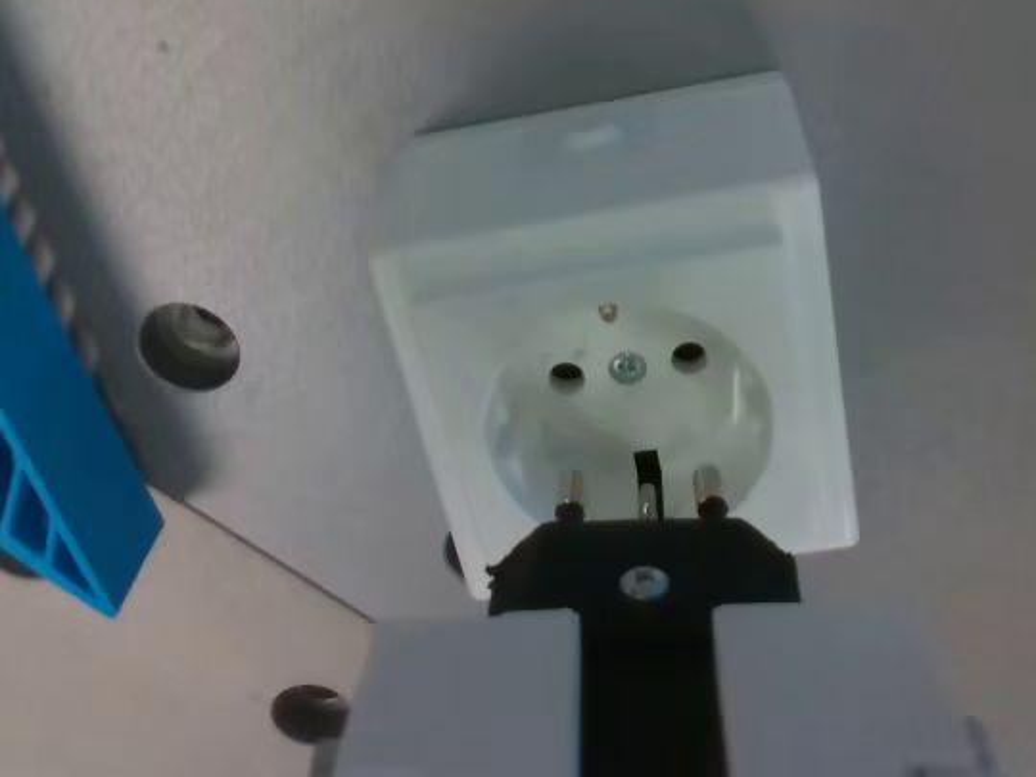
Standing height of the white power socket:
5.0 centimetres
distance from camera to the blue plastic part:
19.8 centimetres
